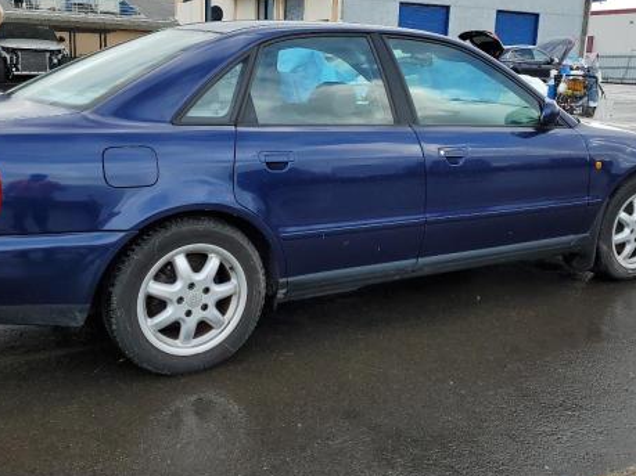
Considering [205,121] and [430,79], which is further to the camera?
[430,79]

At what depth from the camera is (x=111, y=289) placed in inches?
117

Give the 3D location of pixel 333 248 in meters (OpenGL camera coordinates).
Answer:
(0.07, -0.05, -3.45)

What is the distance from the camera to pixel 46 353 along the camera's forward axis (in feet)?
11.1

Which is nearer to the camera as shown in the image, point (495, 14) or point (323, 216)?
point (323, 216)

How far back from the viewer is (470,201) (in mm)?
3808

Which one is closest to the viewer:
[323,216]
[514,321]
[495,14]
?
[323,216]

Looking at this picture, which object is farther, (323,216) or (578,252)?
(578,252)

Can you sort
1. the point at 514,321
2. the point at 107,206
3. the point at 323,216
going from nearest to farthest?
1. the point at 107,206
2. the point at 323,216
3. the point at 514,321

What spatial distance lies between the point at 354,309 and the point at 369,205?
0.86 meters

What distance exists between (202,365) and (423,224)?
1312 mm

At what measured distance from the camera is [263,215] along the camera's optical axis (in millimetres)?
3195

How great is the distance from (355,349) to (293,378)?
45cm

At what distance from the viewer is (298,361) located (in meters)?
3.42

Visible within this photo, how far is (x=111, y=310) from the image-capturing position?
298 centimetres

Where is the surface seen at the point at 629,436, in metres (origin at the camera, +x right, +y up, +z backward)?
(1.21, -0.77, -2.87)

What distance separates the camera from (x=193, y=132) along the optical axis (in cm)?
305

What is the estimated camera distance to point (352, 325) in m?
3.88

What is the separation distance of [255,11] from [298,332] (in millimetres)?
23297

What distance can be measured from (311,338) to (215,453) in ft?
3.77

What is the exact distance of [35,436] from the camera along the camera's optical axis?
106 inches

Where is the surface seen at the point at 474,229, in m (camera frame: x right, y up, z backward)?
(0.84, 0.05, -3.88)

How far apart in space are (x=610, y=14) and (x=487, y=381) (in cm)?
5529
